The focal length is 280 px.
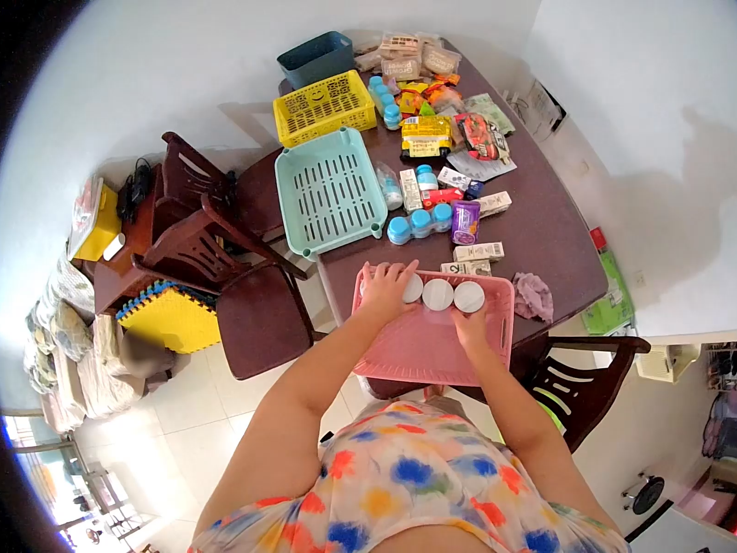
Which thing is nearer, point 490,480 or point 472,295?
point 490,480

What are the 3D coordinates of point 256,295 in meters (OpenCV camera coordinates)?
(-0.457, 0.071, 1.087)

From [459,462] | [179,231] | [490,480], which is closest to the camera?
[490,480]

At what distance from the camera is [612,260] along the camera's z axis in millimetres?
1060

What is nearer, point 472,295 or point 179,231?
point 472,295

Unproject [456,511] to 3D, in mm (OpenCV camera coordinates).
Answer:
(70, 215, 182)

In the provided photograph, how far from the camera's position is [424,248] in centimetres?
75.0

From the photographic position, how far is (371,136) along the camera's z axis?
0.870m

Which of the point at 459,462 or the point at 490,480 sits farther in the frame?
the point at 459,462

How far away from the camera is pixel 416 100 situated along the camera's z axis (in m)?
0.758

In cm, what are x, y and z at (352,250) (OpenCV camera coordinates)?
(-4.4, -7.1, 77.1)

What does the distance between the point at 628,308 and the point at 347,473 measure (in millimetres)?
1592

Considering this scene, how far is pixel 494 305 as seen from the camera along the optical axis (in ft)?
2.138

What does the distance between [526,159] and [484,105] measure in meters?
0.236

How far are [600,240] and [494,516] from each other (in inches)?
59.76

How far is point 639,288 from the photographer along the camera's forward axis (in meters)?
0.904

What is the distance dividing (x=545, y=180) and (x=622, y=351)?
56.1 centimetres

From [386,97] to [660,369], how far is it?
1.881 metres

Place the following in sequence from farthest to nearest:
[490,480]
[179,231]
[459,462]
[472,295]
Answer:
[179,231], [472,295], [459,462], [490,480]

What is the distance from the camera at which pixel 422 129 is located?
715 mm

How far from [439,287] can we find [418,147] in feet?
1.380

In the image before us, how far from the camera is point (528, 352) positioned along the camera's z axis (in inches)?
37.88

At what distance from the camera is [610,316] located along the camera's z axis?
1.021 meters
